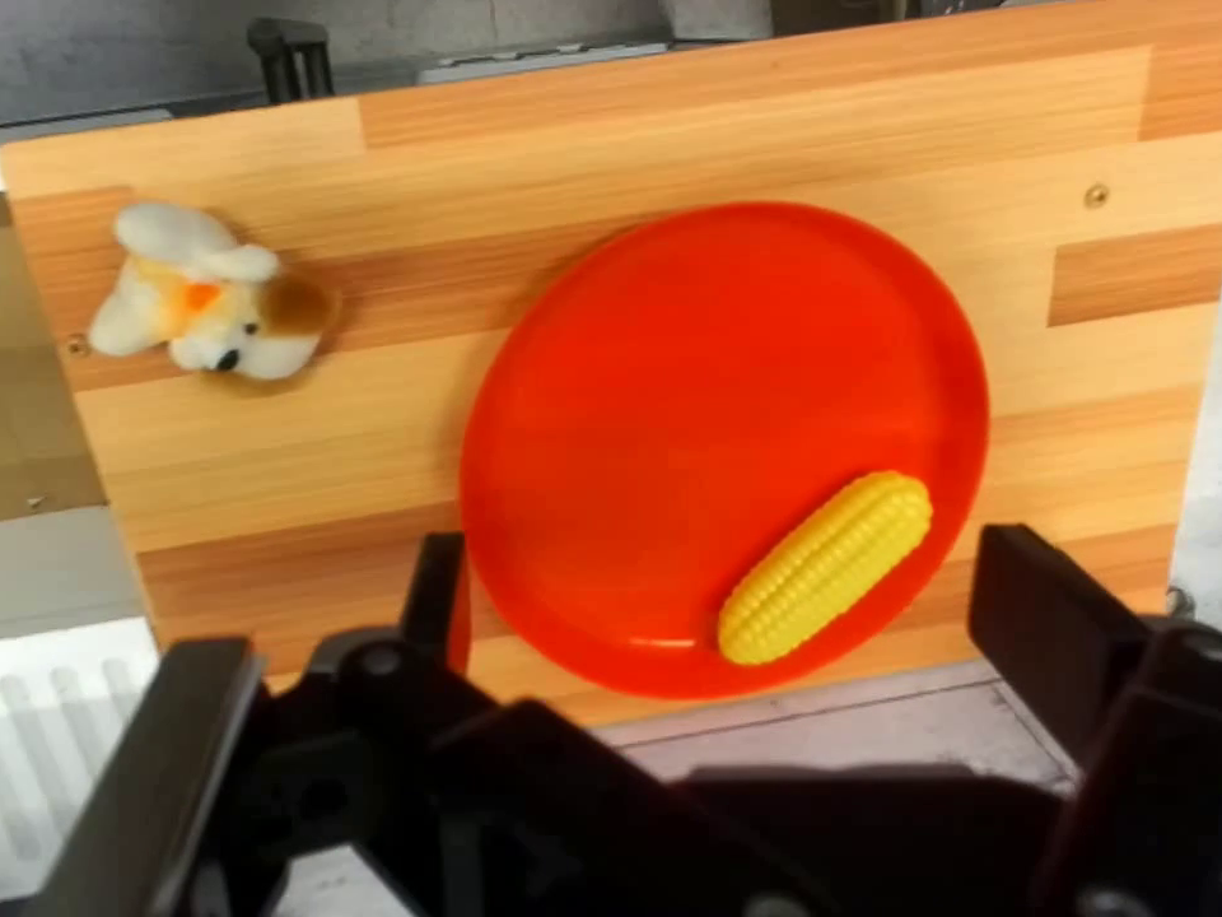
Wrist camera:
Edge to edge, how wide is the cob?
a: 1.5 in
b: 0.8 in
a: 1.5 in

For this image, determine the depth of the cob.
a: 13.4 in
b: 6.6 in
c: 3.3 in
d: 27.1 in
a: 13.4 in

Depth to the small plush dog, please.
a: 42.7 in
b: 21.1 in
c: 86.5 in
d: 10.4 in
d: 10.4 in

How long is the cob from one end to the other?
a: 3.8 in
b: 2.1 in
a: 3.8 in

